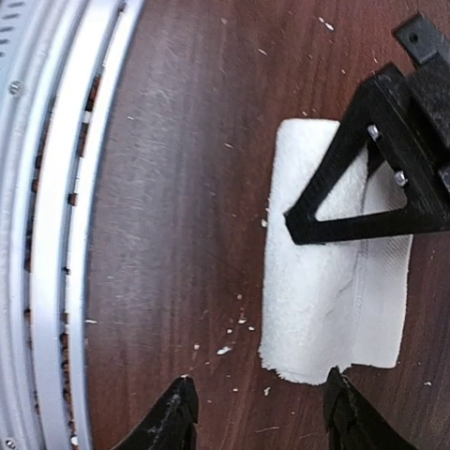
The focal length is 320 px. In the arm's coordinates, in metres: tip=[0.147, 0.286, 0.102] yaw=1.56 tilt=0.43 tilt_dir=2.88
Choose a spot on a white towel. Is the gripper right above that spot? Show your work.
White towel: at (334, 297)
Going straight down, the gripper lands at: (244, 316)
Gap right in the picture: about 0.041 m
Gap up in the picture: about 0.018 m
Picture right, in the arm's axes = (cos(yaw), sin(yaw)) = (cos(1.56), sin(1.56)) = (0.011, 1.000)
Picture up, in the arm's axes = (-sin(yaw), cos(yaw)) = (-1.000, 0.011)
Move = gap right * picture right + gap up * picture up = 0.041 * (0.011, 1.000) + 0.018 * (-1.000, 0.011) = (-0.018, 0.041) m
Target = tip + move = (0.147, 0.286) + (-0.018, 0.041) = (0.129, 0.327) m
Distance to move = sqrt((-0.018)^2 + 0.041^2) = 0.045 m
Lined up (within 0.02 m)? 0.045 >= 0.02, so no
